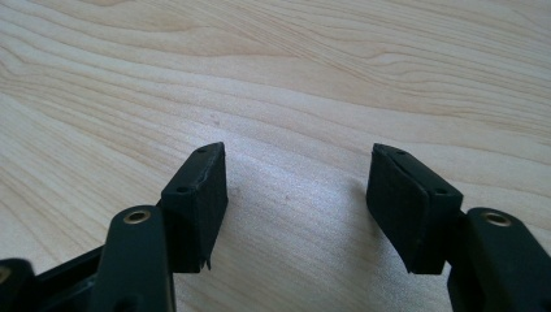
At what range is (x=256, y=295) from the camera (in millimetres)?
92

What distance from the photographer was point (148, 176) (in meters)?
0.112

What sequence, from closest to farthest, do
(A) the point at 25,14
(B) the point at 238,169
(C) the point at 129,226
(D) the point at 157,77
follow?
(C) the point at 129,226 < (B) the point at 238,169 < (D) the point at 157,77 < (A) the point at 25,14

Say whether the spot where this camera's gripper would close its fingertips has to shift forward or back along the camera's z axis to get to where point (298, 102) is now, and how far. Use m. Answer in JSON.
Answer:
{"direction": "forward", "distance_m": 0.019}

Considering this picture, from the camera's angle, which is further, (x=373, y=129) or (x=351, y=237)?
(x=373, y=129)

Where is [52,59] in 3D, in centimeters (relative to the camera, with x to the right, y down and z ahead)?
(-11.5, -5.0, 14.5)

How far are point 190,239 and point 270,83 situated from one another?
0.089m

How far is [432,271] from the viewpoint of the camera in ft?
0.224

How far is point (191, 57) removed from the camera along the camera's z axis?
14.5 cm

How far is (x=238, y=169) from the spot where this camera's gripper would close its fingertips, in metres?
0.024

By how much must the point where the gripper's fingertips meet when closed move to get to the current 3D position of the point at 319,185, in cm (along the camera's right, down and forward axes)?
(0.8, 0.5, -0.2)

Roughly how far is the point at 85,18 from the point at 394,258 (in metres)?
0.199

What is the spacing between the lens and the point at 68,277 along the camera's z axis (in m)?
0.064

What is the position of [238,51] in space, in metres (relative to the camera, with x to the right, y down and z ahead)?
(-0.019, -0.055, 0.148)

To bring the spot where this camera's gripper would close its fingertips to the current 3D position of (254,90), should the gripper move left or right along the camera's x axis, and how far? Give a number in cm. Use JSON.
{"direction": "left", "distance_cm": 1.9}

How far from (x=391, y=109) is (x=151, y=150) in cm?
10.8

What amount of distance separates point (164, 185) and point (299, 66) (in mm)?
85

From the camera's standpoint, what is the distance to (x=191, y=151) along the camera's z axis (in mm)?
118

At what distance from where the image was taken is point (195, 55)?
0.479 ft

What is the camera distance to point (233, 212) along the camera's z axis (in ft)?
0.345

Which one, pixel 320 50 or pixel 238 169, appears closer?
pixel 238 169

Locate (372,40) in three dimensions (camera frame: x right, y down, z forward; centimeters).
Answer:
(5.3, -6.2, 15.2)

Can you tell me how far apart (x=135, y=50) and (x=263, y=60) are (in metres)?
0.068

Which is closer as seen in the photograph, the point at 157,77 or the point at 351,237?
the point at 351,237

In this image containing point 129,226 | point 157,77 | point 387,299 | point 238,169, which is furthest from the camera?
point 157,77

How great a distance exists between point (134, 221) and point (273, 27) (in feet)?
0.426

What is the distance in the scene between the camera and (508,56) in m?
0.147
